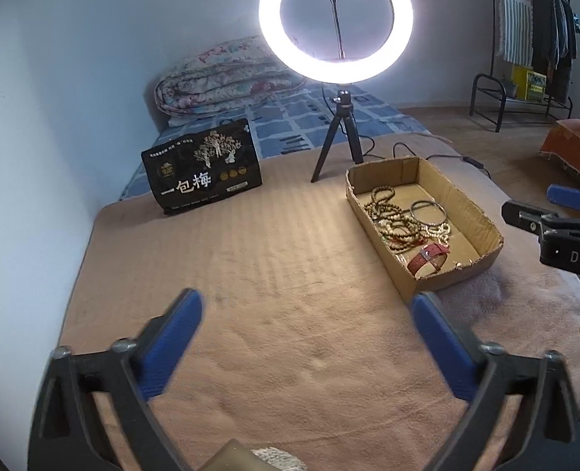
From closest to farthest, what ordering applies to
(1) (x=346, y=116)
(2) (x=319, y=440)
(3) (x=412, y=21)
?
(2) (x=319, y=440) < (3) (x=412, y=21) < (1) (x=346, y=116)

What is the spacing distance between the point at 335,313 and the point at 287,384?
0.363ft

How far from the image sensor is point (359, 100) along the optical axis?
94.8cm

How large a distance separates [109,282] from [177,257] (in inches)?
6.29

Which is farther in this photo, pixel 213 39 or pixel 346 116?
pixel 213 39

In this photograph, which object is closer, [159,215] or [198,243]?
[198,243]

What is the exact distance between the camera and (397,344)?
273 mm

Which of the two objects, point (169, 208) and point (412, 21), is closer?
point (412, 21)

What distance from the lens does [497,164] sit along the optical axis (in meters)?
1.009

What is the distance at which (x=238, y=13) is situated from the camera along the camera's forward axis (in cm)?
104.2

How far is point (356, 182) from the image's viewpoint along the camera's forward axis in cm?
46.1

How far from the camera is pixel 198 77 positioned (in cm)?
91.3

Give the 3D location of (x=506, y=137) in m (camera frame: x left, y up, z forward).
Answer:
(-1.494, 0.659, 1.212)

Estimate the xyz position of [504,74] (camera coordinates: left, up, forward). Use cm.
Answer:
(-172.2, 128.1, 121.6)

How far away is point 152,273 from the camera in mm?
413

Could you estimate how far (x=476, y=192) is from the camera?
435 mm

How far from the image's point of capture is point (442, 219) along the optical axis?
15.51 inches

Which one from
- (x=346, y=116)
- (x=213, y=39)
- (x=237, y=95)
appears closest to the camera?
(x=346, y=116)

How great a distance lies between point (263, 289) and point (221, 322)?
0.076m

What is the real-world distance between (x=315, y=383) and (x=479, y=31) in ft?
8.336

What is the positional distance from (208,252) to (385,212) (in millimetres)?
315

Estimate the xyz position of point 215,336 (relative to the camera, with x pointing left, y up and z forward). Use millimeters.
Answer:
(102, -137, 320)

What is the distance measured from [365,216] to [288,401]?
0.888 feet
